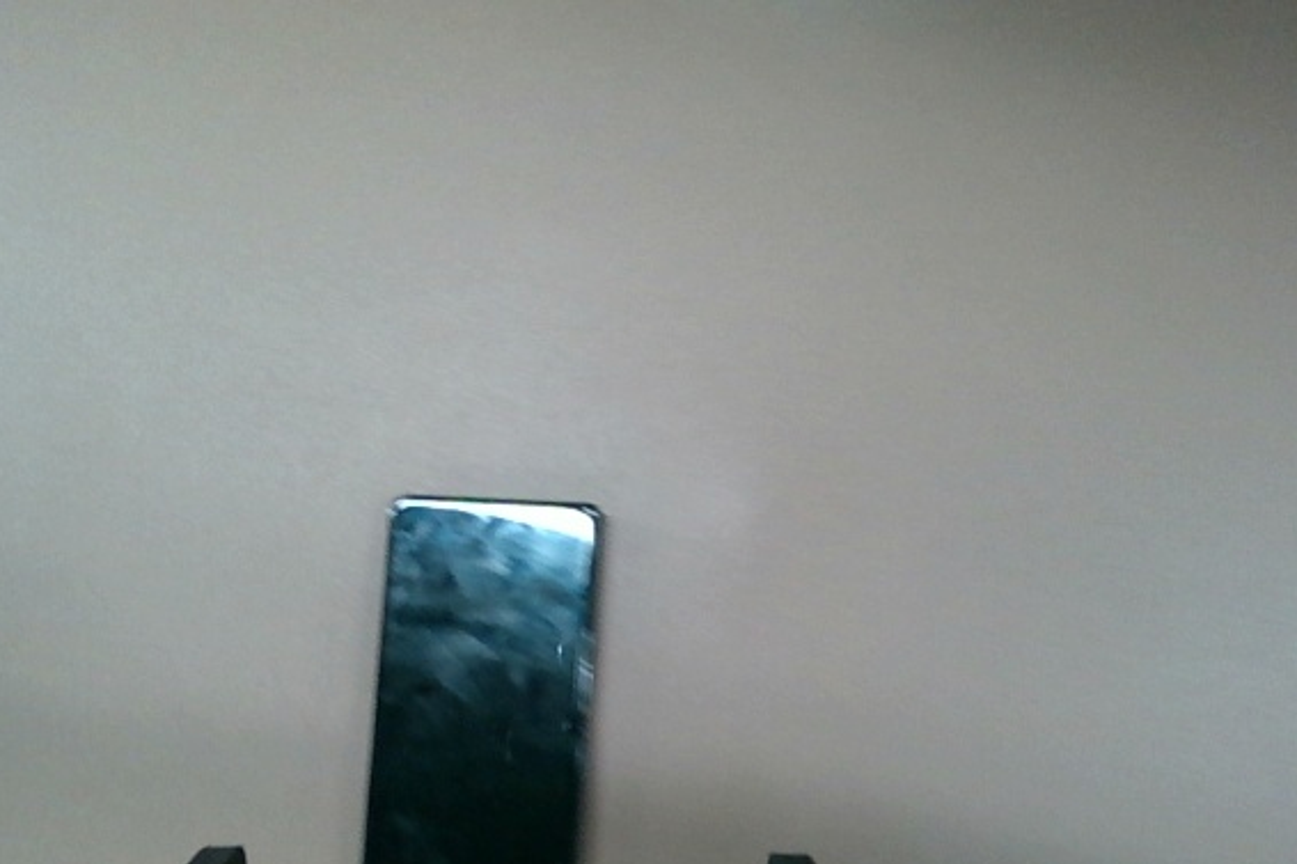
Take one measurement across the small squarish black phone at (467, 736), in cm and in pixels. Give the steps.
Actual size ≈ 7.0 cm
Endpoints: (375, 729), (585, 747)
Size in the image = √((585 - 375)² + (747 - 729)²) = 211 px
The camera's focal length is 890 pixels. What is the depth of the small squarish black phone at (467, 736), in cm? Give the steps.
Depth = focal length × actual size / size in the image = 890 × 7.0 / 211 = 29.5 cm
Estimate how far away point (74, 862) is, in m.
0.31
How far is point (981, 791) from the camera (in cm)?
28.6
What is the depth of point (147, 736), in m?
0.31
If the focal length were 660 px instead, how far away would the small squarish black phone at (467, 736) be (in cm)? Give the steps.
Depth = focal length × actual size / size in the image = 660 × 7.0 / 211 = 21.9 cm
